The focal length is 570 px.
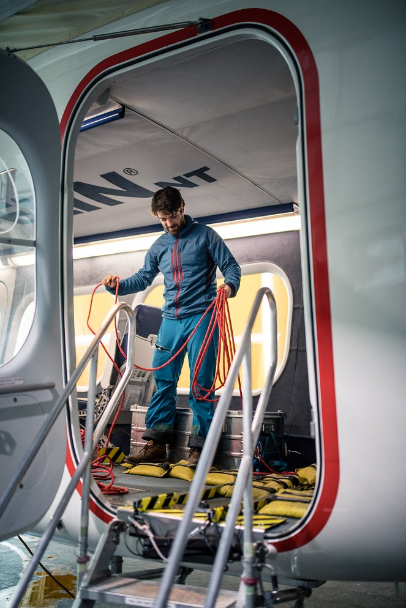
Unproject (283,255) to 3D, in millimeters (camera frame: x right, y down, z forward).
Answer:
(856, -513, 6039)

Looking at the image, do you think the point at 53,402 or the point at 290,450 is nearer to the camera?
the point at 53,402

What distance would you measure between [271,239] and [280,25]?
359 cm

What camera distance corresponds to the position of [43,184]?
9.64 ft

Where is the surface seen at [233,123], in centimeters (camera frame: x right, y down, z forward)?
(23, -135, 425)

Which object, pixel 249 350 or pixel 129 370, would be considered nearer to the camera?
pixel 249 350

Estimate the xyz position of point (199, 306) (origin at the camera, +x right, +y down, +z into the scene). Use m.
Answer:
(-0.03, 0.02, 4.11)

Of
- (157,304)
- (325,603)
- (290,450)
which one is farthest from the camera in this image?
(157,304)

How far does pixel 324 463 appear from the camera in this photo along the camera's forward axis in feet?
7.67

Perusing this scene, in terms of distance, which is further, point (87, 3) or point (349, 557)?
point (87, 3)

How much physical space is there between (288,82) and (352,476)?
252 centimetres

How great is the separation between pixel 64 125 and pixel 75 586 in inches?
122

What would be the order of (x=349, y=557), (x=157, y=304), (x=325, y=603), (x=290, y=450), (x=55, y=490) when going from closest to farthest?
(x=349, y=557), (x=55, y=490), (x=325, y=603), (x=290, y=450), (x=157, y=304)

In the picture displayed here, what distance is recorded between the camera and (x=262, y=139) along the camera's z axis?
449 cm

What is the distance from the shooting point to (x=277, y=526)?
2.51 m

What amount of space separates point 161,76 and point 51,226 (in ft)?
4.22

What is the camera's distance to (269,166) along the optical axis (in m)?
4.98

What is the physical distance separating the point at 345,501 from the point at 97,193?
14.2ft

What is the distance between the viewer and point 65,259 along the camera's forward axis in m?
3.12

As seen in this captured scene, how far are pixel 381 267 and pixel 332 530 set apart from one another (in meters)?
1.10

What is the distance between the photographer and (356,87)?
2.41 m

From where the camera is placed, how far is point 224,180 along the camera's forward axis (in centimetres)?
532

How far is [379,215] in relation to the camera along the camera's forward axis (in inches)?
92.2
